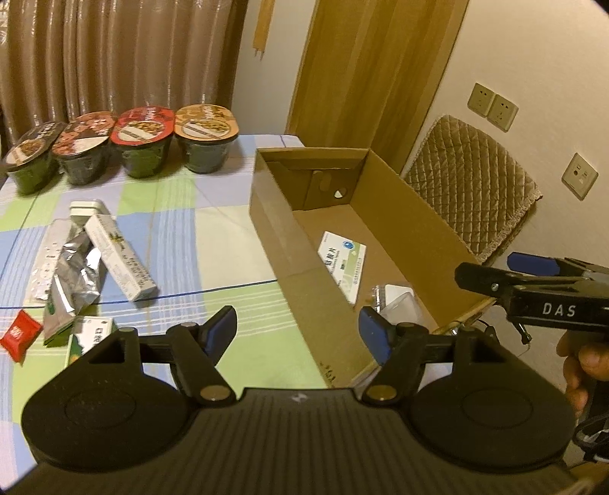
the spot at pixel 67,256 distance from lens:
274 mm
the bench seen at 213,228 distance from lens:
447 mm
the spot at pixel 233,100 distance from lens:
1308 mm
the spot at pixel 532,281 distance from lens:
120 mm
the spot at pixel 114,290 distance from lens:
324 mm
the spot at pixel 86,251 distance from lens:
310 mm
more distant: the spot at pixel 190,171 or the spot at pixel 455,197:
The spot at pixel 455,197
